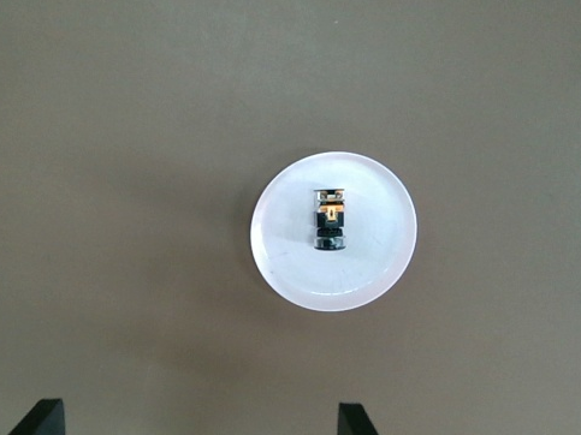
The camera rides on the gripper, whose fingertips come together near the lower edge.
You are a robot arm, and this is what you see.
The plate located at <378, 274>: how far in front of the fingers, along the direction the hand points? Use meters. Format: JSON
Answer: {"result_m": 0.380}
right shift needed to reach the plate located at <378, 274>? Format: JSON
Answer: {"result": true}
